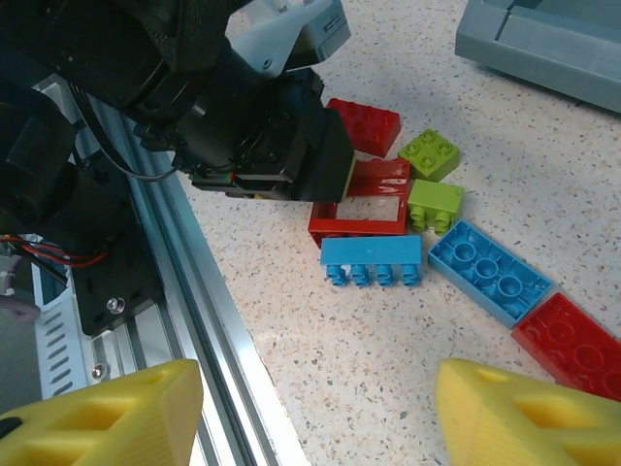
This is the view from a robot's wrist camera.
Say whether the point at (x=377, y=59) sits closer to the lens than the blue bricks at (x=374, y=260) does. nope
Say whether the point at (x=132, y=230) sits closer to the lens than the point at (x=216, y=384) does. nope
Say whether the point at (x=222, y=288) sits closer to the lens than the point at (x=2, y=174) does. nope
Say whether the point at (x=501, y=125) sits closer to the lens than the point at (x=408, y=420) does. nope
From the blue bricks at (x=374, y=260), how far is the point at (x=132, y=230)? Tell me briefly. Best guess: 222 millimeters.
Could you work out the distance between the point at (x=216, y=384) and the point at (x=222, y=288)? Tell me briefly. Straight line: 70 millimeters.
